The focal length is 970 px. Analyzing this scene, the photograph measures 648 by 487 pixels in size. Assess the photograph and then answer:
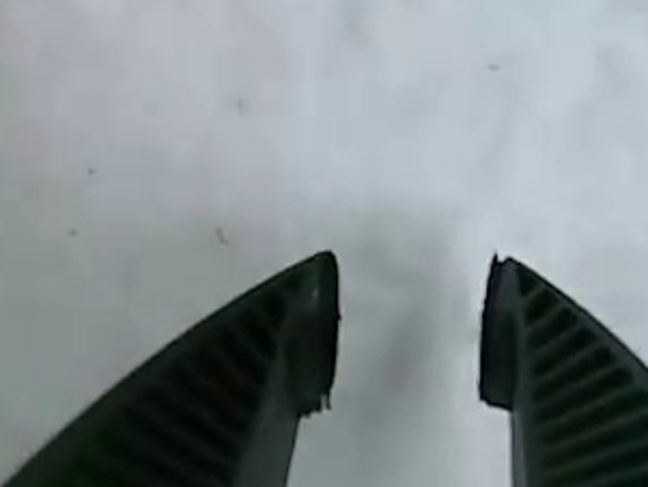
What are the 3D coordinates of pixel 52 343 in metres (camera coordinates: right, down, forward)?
(-0.049, 0.018, 0.183)

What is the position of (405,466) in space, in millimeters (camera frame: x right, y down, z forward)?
(15, 42, 184)

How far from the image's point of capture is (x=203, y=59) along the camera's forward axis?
0.607ft

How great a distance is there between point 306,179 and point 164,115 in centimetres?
2.9

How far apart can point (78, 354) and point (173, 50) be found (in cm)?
5.9

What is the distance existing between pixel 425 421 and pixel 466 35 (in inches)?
2.93

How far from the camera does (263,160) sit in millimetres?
185

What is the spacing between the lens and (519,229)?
185mm

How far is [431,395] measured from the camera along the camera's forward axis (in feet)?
0.603

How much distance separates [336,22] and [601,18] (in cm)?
5.3

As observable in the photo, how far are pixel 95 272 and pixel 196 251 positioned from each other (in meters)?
0.019

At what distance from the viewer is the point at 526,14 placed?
18.7 cm

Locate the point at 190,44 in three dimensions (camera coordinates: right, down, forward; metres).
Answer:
(-0.025, -0.038, 0.185)

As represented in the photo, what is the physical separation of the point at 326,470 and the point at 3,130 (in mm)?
87

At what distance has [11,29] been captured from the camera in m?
0.185

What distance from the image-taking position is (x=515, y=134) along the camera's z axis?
0.609 ft

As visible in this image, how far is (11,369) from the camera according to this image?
0.183 m

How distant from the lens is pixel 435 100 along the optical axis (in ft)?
0.608
